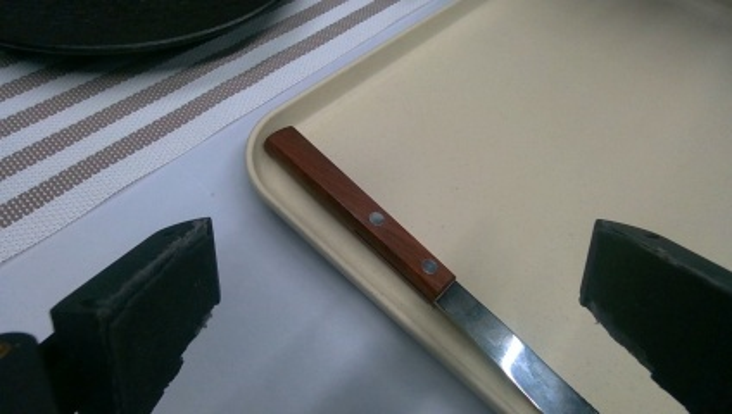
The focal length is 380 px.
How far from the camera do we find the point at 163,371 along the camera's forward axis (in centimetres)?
6.9

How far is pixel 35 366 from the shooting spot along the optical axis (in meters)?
0.05

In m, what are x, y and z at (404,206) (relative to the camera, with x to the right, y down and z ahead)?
(0.017, -0.001, 0.166)

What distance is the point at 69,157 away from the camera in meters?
0.16

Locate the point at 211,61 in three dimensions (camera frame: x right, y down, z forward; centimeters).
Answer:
(-8.5, -8.1, 20.6)

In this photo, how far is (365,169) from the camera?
174 mm

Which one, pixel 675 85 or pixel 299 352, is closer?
pixel 299 352

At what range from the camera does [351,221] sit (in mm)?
150

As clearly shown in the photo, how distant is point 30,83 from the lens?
18.3cm

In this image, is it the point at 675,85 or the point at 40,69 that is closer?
the point at 40,69

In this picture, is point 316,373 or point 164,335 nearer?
point 164,335

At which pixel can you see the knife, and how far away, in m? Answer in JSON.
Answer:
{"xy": [406, 259], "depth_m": 0.140}

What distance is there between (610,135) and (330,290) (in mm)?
178

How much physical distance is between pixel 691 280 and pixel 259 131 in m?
0.15

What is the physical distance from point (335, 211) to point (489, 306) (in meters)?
0.07

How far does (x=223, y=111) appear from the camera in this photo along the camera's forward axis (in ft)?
0.61

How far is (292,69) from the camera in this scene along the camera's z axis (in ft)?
0.69

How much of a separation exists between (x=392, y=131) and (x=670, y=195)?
0.14 m
